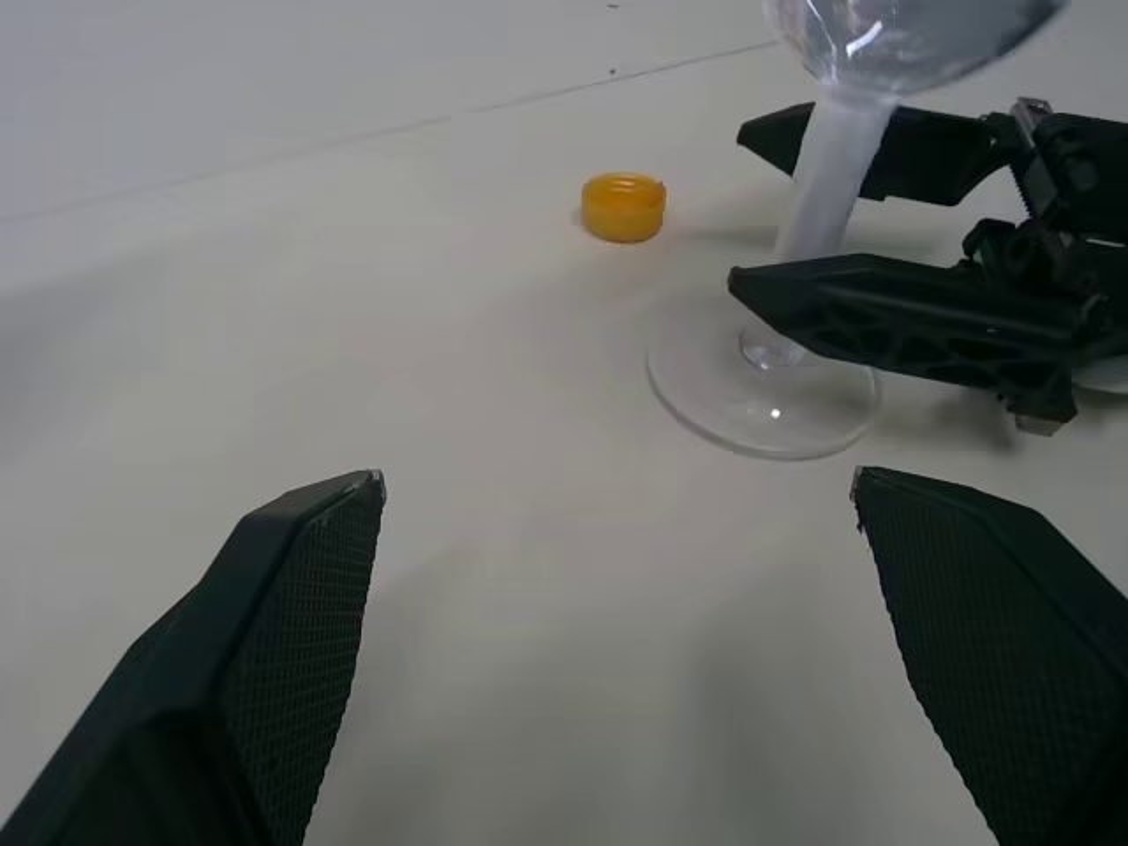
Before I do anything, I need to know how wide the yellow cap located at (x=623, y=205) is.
The width of the yellow cap located at (x=623, y=205) is 2.9 centimeters.
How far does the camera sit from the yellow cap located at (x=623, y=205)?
Relative to the camera, the yellow cap located at (x=623, y=205) sits at a depth of 24.9 centimeters.
